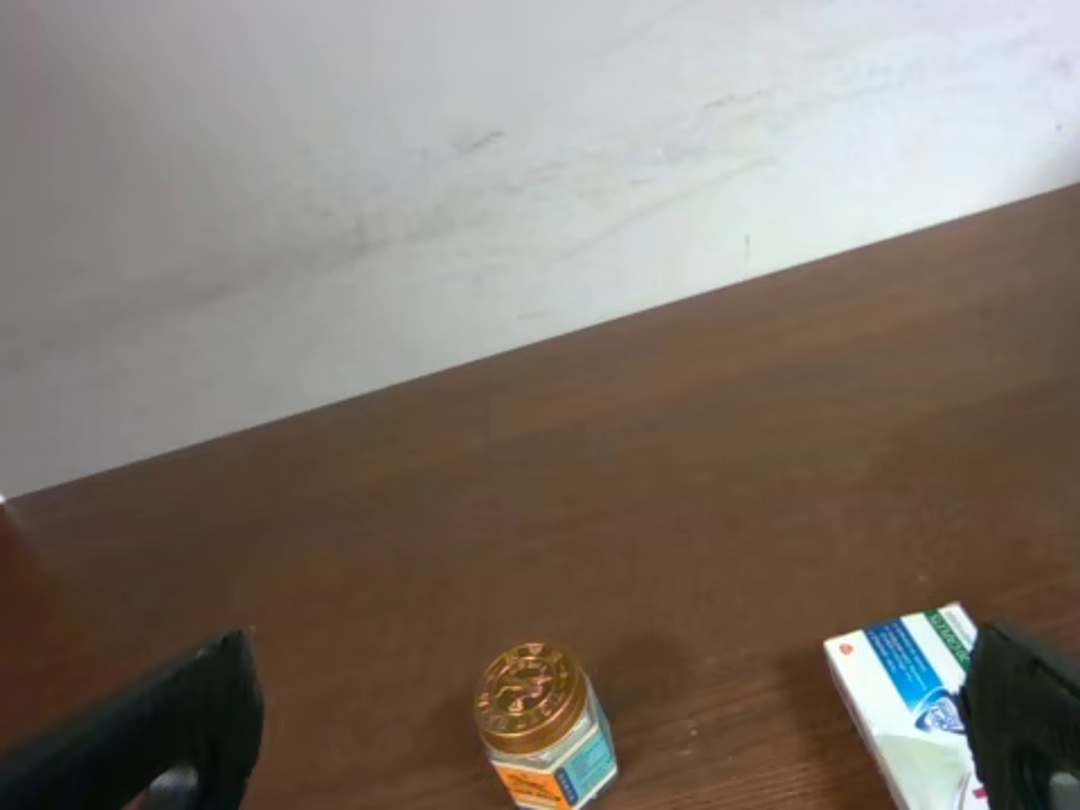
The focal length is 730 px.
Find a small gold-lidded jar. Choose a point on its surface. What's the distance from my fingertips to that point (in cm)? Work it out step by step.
Where the fingertips would meet: at (611, 665), depth ≈ 9.5 cm
Small gold-lidded jar: at (543, 730), depth ≈ 23.5 cm
Ahead = object depth - fingertip depth = 23.5 - 9.5 = 14.0 cm
Right of the fingertips ≈ -2.3 cm
Down from the fingertips ≈ 7.0 cm
Straight-line distance = √(ahead² + right² + down²) = √(14.0² + (-2.3)² + 7.0²) = 15.8 cm
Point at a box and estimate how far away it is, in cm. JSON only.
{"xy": [898, 662], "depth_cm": 24.5}
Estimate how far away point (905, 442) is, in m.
0.386
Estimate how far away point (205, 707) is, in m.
0.083
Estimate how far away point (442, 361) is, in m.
0.633
